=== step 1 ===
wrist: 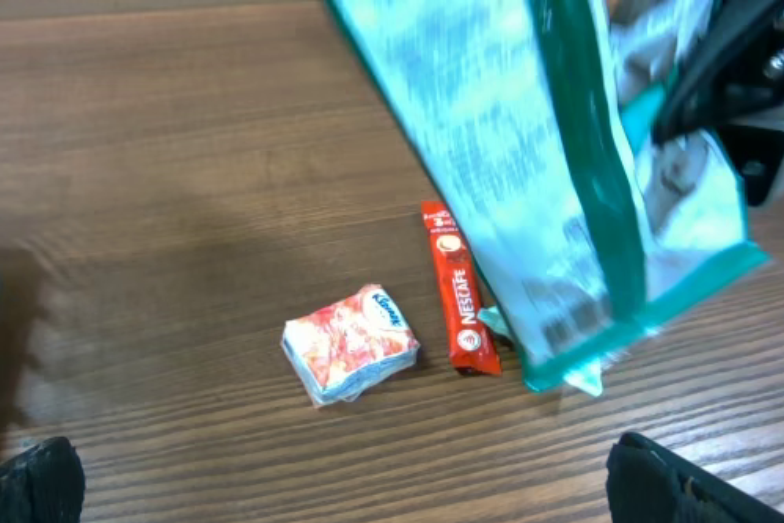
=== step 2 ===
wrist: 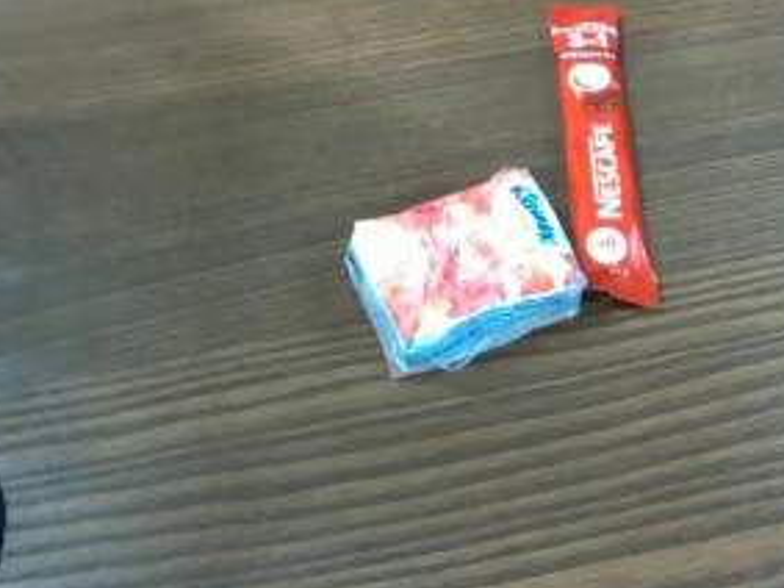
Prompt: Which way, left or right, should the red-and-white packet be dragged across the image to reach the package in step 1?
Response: Left.

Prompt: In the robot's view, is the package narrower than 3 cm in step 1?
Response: Nope.

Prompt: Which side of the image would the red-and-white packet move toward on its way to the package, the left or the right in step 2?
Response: Left.

